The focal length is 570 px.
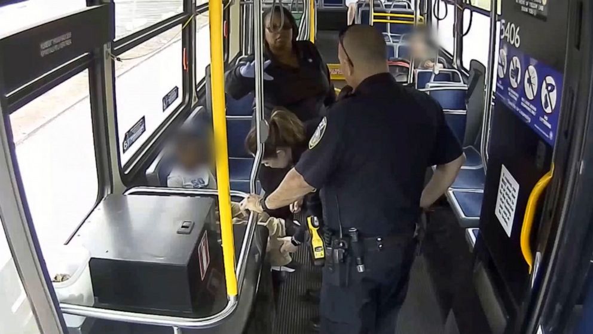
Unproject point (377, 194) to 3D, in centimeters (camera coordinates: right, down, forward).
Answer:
(30, 10, 213)

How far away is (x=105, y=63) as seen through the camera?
2.45 metres

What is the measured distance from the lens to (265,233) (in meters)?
2.28

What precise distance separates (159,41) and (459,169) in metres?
1.95

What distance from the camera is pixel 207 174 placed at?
2463 millimetres

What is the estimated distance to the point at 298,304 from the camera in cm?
319

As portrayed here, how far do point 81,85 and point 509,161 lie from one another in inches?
66.4

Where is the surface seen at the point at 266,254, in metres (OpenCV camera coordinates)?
(-0.14, 0.41, 2.70)

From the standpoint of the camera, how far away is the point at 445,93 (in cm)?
465

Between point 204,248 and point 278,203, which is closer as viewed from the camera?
point 204,248

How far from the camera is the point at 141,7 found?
10.0 feet

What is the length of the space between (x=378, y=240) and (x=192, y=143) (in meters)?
0.81

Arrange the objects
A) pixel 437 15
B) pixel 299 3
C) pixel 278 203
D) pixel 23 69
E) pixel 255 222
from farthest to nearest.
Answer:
pixel 299 3, pixel 437 15, pixel 278 203, pixel 255 222, pixel 23 69

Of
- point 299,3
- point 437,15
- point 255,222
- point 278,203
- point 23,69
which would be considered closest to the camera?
point 23,69

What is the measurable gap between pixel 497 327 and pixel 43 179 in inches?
66.0

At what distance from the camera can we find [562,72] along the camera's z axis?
1320 mm

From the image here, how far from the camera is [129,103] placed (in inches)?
115

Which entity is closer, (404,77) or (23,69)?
(23,69)

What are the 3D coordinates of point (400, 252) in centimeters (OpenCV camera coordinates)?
(41, 34, 227)

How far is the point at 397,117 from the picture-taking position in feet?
6.74

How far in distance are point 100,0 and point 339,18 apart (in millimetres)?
8482

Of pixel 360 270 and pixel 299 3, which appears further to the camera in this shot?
pixel 299 3

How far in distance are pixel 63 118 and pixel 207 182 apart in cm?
69
